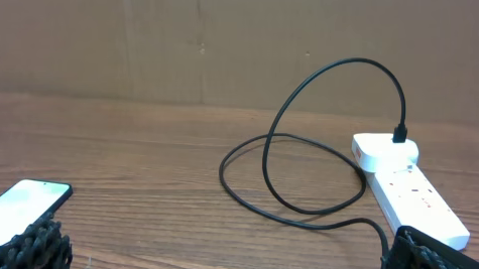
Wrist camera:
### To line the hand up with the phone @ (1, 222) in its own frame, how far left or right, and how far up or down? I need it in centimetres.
It's 25.0 centimetres to the left and 17.1 centimetres down.

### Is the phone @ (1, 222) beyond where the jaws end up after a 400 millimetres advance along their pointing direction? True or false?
false

